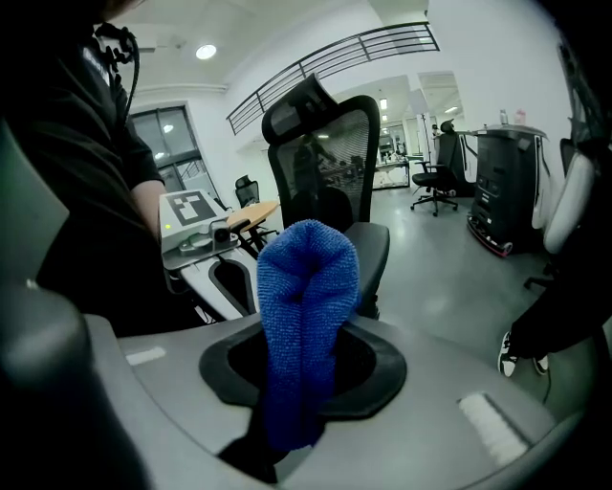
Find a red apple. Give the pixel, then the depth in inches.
I don't see the red apple anywhere in the frame.
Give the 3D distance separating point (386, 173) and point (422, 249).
approx. 102.1 in
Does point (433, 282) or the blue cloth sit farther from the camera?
point (433, 282)
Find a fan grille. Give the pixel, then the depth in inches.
I'd need a view that shows the fan grille, and this one doesn't.
